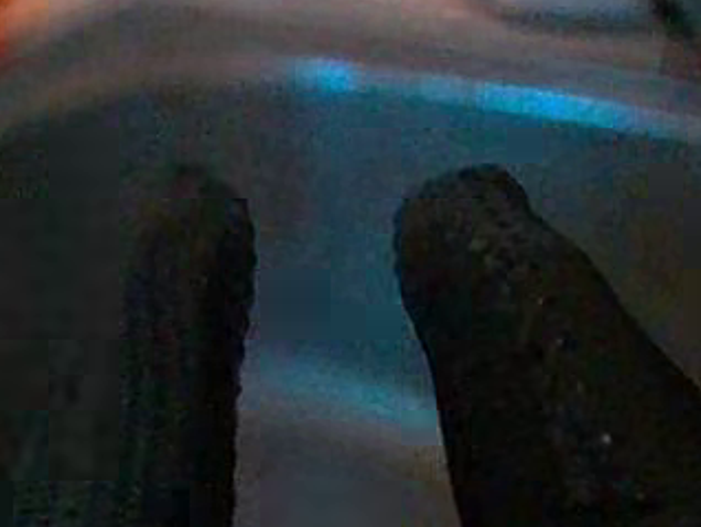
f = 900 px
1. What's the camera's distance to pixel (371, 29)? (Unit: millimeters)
Depth: 377 mm.
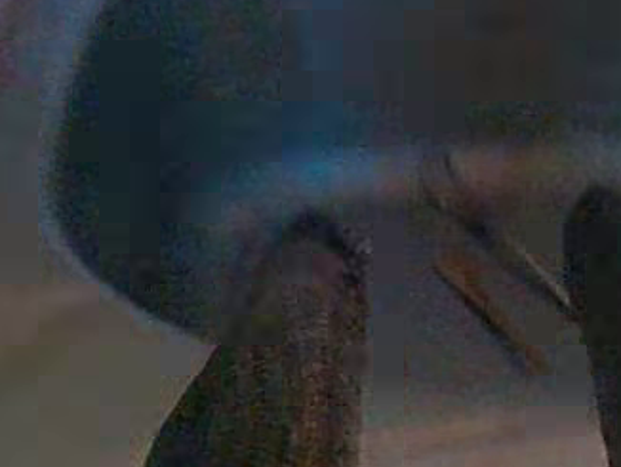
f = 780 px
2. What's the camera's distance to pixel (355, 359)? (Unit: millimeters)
Depth: 84 mm.
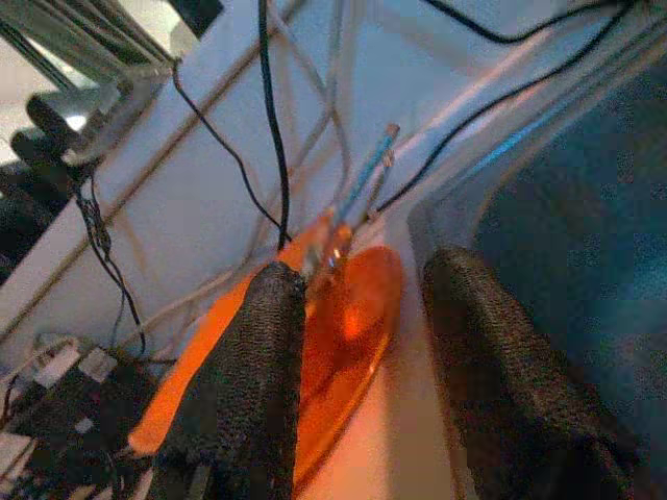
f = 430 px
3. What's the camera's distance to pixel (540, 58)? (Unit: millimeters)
Depth: 353 mm.
